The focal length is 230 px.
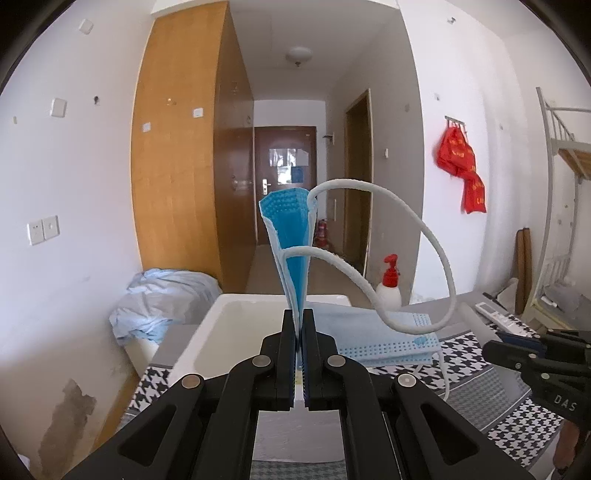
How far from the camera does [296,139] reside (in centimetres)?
341.2

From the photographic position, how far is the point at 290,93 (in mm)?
2908

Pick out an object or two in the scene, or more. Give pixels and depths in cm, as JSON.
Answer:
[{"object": "white foam box", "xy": [236, 317], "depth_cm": 29.4}, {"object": "blue face mask", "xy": [291, 236], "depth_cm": 9.2}]

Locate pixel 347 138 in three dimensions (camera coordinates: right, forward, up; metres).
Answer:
(0.615, 2.443, 1.437)

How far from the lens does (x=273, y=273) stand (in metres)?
2.736

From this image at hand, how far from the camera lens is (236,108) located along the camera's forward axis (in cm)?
173.9

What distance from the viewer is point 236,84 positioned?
62.84 inches

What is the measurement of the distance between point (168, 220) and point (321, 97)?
10.726 ft

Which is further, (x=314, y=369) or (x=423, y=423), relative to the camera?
(x=314, y=369)

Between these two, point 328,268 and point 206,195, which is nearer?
point 206,195

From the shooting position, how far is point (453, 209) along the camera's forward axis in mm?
1274

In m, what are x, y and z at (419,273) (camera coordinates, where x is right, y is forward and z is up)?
(0.839, 1.396, -0.109)

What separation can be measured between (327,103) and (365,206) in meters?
2.168

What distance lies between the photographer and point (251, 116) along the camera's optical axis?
2.905 metres

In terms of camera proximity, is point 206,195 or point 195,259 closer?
point 206,195

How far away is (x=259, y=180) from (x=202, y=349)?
3665 mm

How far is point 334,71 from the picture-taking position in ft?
6.916
